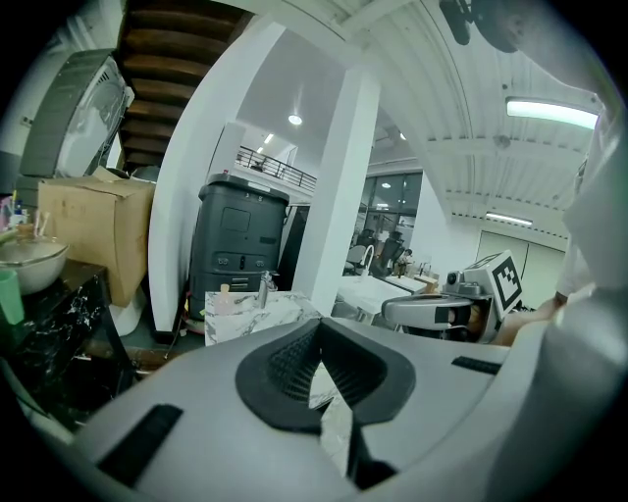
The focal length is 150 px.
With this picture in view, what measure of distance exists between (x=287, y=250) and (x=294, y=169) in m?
5.63

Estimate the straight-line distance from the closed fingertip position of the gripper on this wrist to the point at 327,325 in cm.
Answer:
1.4

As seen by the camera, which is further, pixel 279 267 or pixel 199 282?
pixel 279 267

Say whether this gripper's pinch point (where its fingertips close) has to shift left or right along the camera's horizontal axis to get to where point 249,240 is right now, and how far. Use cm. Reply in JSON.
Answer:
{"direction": "left", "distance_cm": 42.4}

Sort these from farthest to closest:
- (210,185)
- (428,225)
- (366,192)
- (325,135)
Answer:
(366,192) > (325,135) > (428,225) > (210,185)

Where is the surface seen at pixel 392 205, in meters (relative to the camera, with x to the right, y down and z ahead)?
(3.218, -1.938, 5.862)

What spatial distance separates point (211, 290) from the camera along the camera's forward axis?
2.520 feet

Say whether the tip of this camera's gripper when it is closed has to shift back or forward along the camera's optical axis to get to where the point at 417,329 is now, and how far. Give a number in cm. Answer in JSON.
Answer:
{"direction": "forward", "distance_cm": 5.5}

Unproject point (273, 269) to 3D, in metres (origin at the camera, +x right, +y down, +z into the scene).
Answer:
(-0.314, 0.136, 1.026)

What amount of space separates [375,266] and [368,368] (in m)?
2.80

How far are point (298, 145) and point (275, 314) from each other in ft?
21.45

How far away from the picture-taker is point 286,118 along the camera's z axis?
13.276ft

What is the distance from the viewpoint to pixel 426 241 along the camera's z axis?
4562 millimetres

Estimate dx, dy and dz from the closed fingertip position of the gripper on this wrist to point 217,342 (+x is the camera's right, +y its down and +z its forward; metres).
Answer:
(-0.265, 0.185, 0.192)

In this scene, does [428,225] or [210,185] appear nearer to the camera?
[210,185]

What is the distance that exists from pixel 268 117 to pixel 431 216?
6.65 meters

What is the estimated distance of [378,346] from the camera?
0.07 meters

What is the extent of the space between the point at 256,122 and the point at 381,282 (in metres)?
6.13

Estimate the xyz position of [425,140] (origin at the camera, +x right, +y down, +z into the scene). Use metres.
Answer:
(1.562, -1.590, 1.566)

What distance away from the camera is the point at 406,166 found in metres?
5.01

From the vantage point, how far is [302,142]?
17.059ft

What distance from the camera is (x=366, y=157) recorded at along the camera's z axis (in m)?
0.85

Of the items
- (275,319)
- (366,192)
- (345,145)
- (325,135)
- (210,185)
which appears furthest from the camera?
(366,192)

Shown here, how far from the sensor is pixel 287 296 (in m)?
0.72

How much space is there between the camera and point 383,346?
65 mm

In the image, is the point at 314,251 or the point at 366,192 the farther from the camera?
the point at 366,192

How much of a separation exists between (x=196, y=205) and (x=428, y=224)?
6158 millimetres
